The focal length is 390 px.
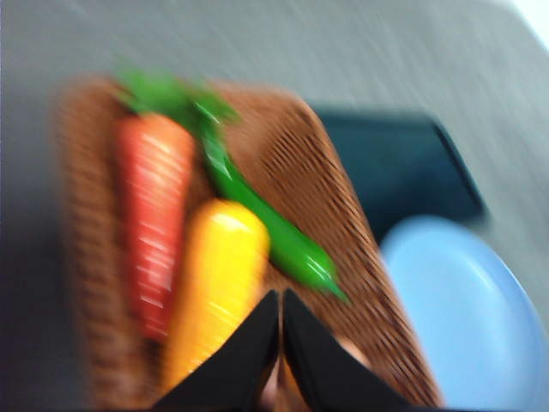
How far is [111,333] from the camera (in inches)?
7.96

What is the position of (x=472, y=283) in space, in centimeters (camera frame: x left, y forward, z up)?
(-20.0, 42.0, -8.4)

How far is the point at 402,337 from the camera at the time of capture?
0.272 m

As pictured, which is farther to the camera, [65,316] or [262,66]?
[262,66]

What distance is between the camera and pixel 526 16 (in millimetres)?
993

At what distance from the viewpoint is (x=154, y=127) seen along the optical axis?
0.253 m

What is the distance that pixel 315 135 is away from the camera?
33.2cm

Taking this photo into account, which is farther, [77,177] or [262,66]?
[262,66]

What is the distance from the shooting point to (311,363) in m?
0.081

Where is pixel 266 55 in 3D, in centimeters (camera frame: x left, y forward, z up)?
(2.2, 45.6, 17.5)

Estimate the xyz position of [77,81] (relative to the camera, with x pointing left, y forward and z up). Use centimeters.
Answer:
(17.4, 32.8, 10.3)

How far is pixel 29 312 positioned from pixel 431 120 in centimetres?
50.1

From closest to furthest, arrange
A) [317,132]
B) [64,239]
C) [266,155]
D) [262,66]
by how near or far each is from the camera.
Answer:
1. [64,239]
2. [317,132]
3. [266,155]
4. [262,66]

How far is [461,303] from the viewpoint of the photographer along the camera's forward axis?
400 millimetres

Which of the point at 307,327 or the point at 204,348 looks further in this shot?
the point at 204,348

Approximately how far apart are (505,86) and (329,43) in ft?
1.279

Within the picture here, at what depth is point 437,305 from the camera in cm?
38.4

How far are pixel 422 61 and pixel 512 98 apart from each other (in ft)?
0.690

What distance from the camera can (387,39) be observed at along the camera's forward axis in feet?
1.984

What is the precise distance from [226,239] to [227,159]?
79 mm

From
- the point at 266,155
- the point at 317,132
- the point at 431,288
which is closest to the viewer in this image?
the point at 317,132

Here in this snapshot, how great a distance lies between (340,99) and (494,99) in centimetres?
35.0

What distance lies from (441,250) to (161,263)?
0.303 metres
